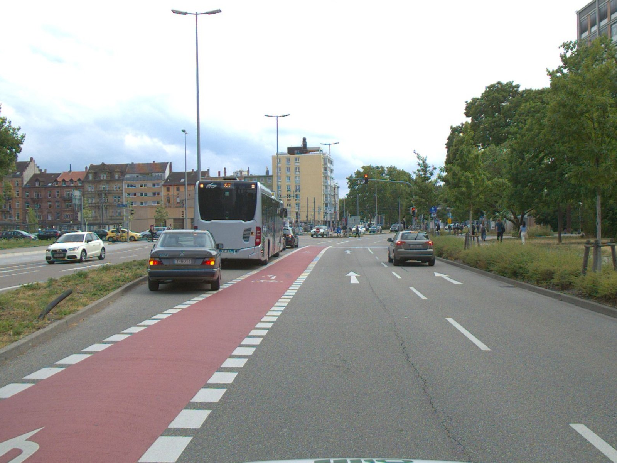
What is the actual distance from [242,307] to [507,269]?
9741 millimetres

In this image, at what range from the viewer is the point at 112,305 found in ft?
40.7

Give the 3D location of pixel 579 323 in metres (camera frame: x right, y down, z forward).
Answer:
(4.37, 1.43, 9.93)

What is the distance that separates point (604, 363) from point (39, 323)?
299 inches

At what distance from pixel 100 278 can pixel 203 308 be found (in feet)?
21.1

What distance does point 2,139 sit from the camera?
45.9m

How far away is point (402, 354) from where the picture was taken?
768 cm

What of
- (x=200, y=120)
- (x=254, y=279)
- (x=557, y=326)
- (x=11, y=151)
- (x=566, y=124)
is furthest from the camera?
(x=11, y=151)

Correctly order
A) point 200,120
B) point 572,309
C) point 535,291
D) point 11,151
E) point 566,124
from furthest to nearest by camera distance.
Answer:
point 11,151
point 200,120
point 535,291
point 566,124
point 572,309

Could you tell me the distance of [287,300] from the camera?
1333 cm

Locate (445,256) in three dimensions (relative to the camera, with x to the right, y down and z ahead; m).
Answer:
(6.90, 1.17, 30.99)

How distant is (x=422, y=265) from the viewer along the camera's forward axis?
26232 mm

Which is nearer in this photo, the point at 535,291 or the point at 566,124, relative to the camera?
the point at 566,124

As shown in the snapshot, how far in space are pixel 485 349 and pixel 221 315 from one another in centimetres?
486

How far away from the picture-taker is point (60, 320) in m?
9.51

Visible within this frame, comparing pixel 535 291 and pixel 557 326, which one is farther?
pixel 535 291

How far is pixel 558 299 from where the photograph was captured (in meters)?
13.5

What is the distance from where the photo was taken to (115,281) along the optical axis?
16939 millimetres

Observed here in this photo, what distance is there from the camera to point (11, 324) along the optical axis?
8.85m

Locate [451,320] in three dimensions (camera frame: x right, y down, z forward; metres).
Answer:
(2.44, 1.43, 10.52)

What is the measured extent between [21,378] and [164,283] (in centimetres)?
875

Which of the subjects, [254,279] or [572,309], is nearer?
[572,309]

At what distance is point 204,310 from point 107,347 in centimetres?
352
